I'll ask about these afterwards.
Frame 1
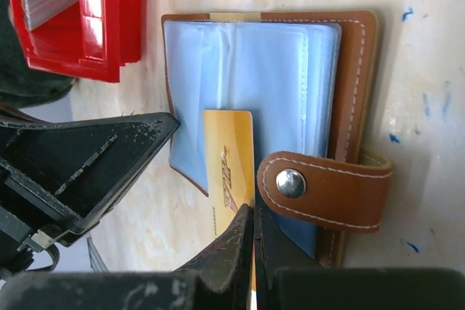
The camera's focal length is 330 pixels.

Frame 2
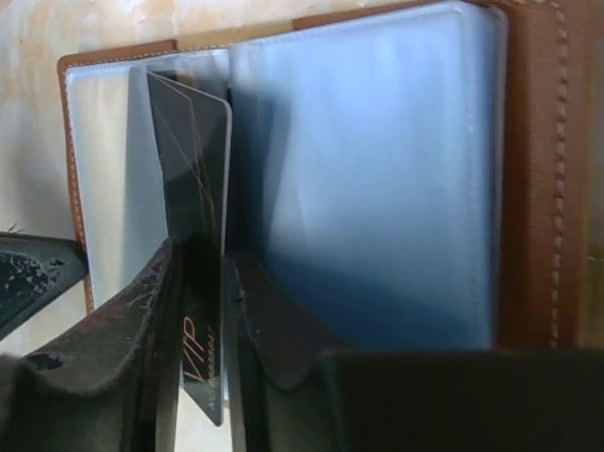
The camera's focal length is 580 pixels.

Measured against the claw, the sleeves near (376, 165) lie right.
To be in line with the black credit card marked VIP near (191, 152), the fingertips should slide 0.4 cm left.
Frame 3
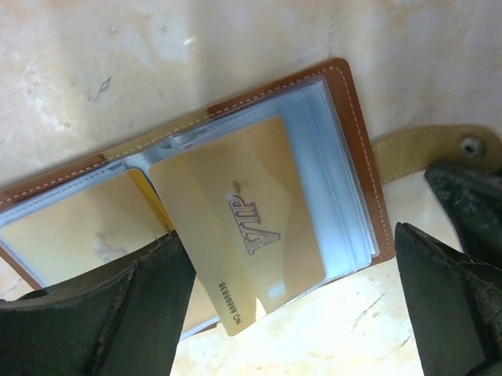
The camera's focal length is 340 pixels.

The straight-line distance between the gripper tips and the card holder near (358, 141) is 4.8 cm.
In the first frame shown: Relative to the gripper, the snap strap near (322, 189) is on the right.
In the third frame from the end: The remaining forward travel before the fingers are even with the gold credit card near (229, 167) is 2.2 cm.
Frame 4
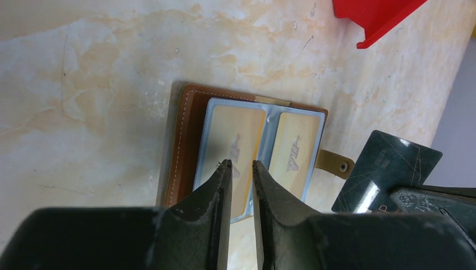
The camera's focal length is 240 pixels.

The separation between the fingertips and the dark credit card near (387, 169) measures 13.1 cm.
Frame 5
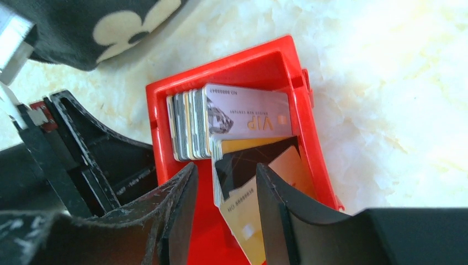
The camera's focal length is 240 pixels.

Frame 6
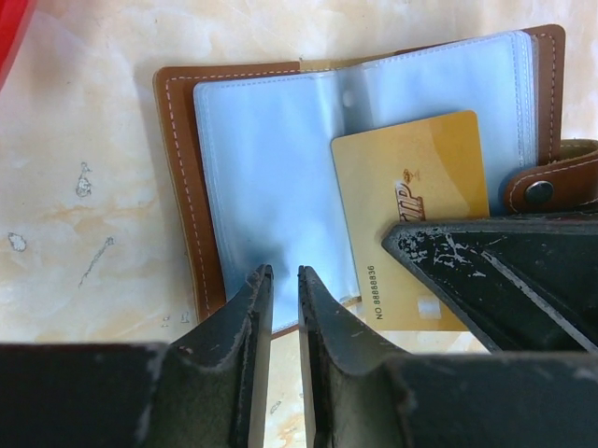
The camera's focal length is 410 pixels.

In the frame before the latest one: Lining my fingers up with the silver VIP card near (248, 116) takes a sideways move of 1.6 cm right.
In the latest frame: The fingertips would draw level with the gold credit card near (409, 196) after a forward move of 2.8 cm.
